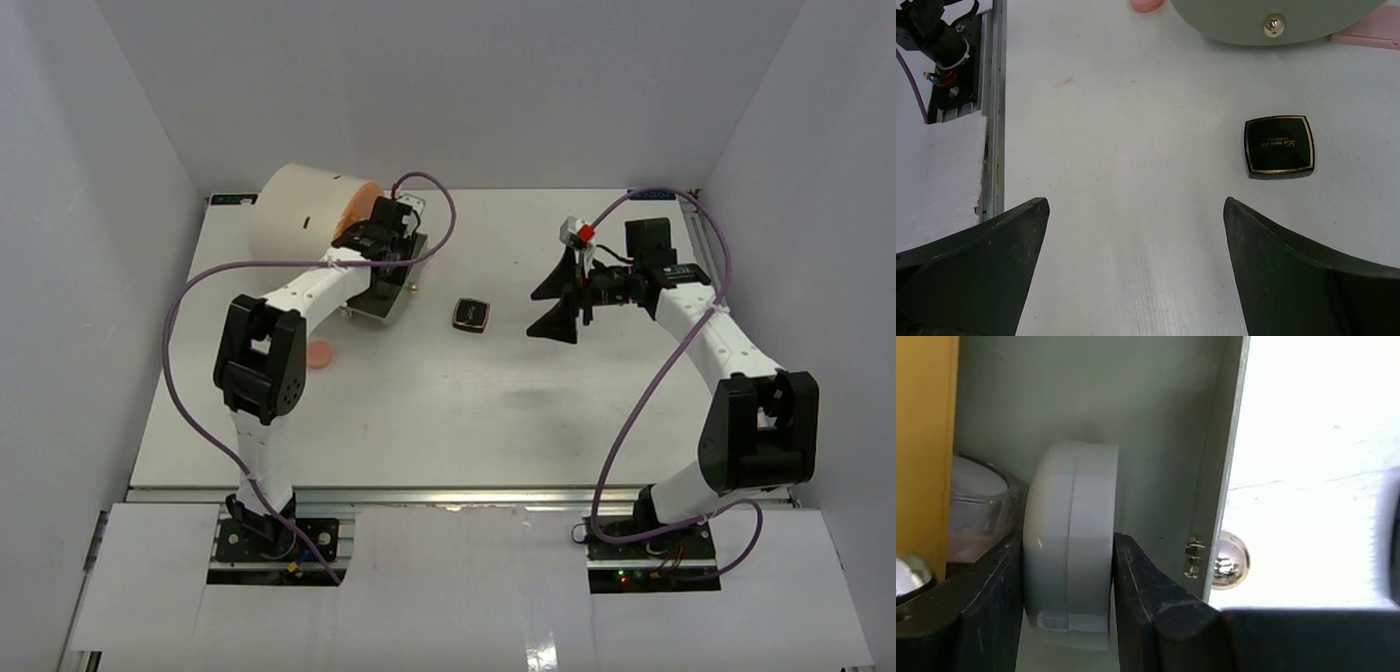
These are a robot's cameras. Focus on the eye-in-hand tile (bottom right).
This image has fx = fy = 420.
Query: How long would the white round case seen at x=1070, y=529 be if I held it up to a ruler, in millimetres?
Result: ~69 millimetres.
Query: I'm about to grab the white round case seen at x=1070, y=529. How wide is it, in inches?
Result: ~1.1 inches.
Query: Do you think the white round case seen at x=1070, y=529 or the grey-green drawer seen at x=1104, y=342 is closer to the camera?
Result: The white round case.
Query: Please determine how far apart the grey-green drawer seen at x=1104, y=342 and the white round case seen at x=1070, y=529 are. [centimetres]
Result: ~11.5 centimetres.
